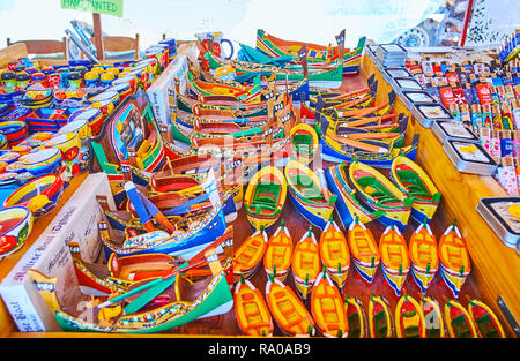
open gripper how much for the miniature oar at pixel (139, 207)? ~12mm
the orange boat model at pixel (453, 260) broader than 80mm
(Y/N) N
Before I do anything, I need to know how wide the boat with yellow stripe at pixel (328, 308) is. ~37mm
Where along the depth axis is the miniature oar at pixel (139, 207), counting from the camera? ~551mm
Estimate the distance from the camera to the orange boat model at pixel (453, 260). ~592mm
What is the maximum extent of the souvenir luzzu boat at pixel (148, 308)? ~174mm
